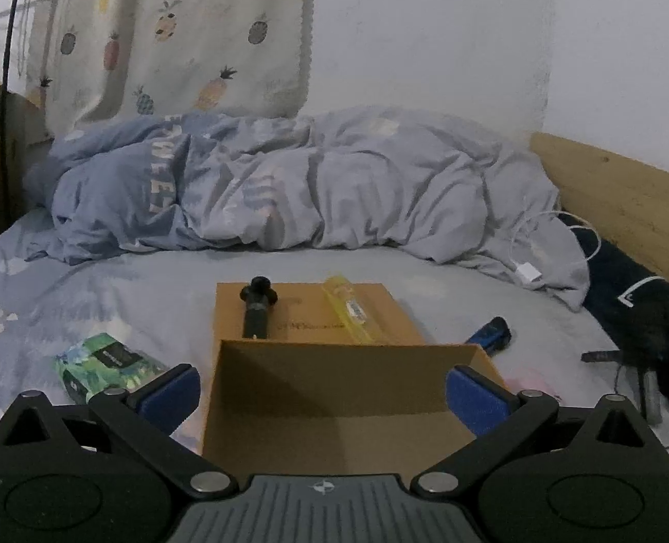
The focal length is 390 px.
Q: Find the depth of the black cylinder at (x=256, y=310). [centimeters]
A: 48.5
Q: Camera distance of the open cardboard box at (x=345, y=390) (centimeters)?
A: 40.4
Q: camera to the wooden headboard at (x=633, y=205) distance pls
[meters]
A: 0.904
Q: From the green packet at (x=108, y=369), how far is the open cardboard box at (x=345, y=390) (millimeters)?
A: 268
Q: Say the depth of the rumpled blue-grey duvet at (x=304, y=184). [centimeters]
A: 89.0
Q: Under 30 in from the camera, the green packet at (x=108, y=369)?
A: Yes
